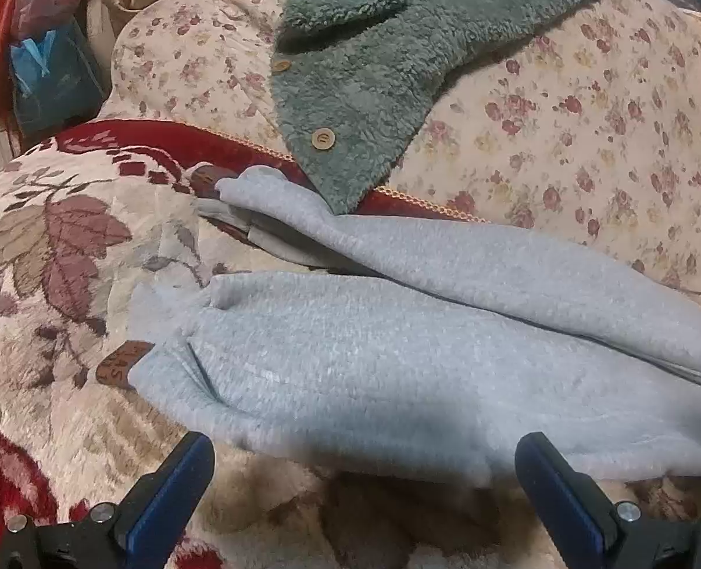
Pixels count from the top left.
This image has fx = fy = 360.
The surface at [145, 391] further away than the surface at [63, 295]?
A: No B: Yes
-> A
camera distance: the surface at [490, 291] less than the surface at [383, 218]?
A: Yes B: No
-> A
For the log: distance between the surface at [490, 291] and the surface at [580, 211]?
A: 23.2 centimetres B: 37.7 centimetres
-> A
Is the surface at [268, 46] less than 31 centimetres away from where the picture was taken?
A: No B: Yes
-> A
The surface at [580, 211] vs the surface at [315, 314]: is the first one nearer the camera?
A: Yes B: No
-> B
